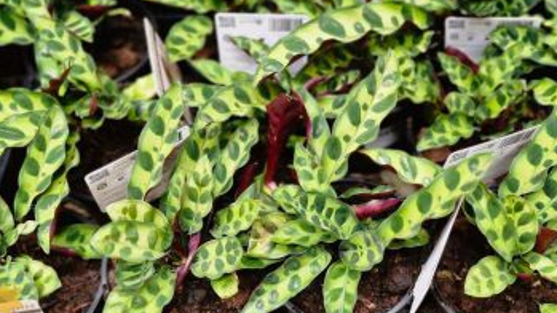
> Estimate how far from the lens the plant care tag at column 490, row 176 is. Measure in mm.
1073 mm
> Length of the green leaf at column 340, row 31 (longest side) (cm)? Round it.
15 cm
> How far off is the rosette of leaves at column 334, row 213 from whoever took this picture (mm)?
980 mm
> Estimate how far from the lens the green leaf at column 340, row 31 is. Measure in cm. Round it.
102 cm
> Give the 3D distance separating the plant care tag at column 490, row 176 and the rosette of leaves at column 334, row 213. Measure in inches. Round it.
7 in
